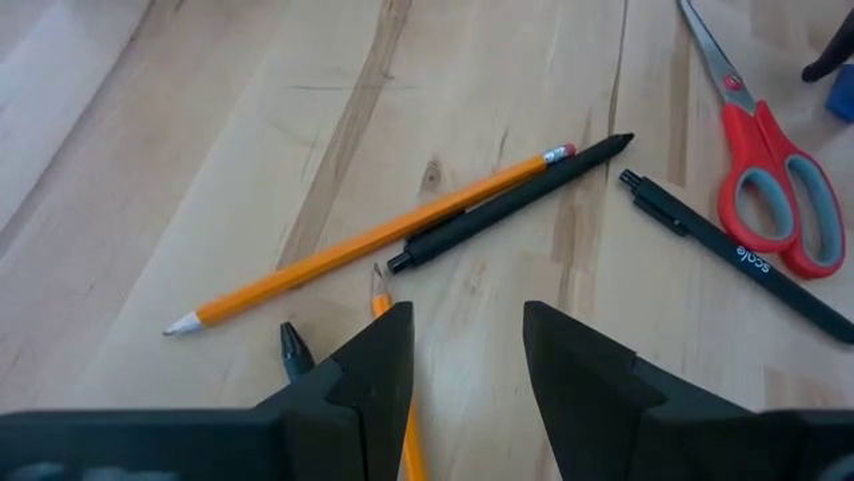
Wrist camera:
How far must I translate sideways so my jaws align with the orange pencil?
3.8 centimeters left

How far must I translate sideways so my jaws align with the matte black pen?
2.6 centimeters right

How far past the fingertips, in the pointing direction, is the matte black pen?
8.8 centimeters

